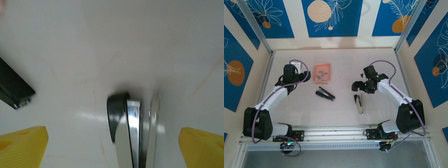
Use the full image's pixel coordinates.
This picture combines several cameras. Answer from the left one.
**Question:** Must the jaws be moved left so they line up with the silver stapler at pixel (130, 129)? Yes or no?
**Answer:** no

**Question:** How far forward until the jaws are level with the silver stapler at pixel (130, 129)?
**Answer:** Estimated 2.2in.

